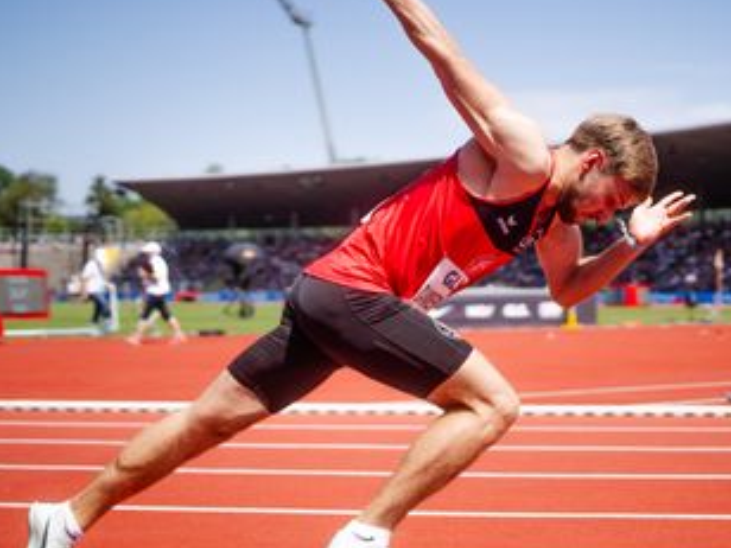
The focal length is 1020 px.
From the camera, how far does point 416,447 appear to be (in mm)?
3552

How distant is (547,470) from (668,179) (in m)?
48.4

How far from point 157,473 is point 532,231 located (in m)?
1.60

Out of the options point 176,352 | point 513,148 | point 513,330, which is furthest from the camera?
point 513,330

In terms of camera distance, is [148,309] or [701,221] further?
[701,221]

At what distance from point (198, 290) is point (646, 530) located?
59575 mm

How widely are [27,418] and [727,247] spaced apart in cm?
5101

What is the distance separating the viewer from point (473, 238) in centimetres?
350

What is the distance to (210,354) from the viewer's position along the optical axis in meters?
18.3

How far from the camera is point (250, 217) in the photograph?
238ft

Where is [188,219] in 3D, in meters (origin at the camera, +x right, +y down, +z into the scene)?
(-12.70, -3.93, 74.12)

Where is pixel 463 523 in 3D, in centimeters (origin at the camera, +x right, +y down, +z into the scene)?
(52, 131, 539)

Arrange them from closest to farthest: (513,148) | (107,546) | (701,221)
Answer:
(513,148) < (107,546) < (701,221)

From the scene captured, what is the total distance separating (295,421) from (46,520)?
18.5 ft

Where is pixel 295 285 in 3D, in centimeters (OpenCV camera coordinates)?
(-25, 4, 367)

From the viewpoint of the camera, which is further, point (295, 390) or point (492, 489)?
point (492, 489)

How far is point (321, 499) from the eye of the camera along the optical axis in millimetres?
5964

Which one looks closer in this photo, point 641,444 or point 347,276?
point 347,276

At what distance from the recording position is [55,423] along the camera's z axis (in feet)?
30.9

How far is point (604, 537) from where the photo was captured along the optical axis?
4992 mm

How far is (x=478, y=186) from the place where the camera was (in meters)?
3.44

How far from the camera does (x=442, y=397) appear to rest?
3.56 m

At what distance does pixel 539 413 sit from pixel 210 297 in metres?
52.6
